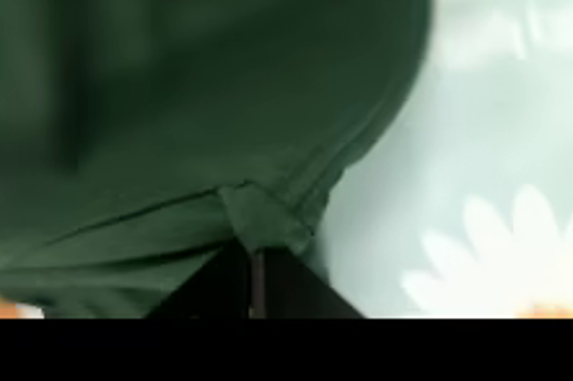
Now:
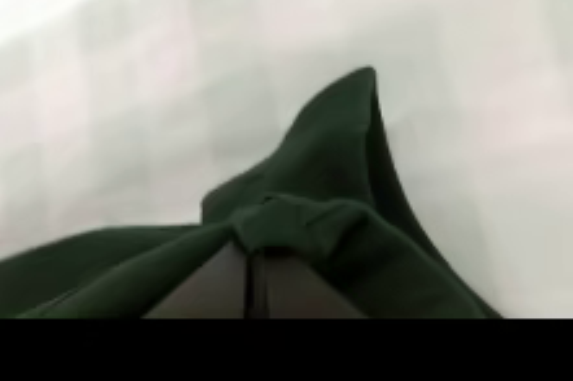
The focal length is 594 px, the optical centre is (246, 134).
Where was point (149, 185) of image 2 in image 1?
out of view
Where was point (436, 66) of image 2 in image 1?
out of view
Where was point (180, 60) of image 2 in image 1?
out of view
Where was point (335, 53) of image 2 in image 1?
out of view
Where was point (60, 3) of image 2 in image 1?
out of view
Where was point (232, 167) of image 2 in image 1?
out of view
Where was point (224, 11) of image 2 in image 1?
out of view
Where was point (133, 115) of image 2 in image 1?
out of view
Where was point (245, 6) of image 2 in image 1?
out of view
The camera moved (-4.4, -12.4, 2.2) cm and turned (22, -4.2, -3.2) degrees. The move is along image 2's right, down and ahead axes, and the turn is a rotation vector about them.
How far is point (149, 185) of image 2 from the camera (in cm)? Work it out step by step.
Match in image 1: out of view, so can't triangulate
Depth by eye ≈ 30.5 cm
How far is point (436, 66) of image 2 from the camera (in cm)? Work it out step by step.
Match in image 1: out of view, so can't triangulate
Depth by eye ≈ 23.9 cm
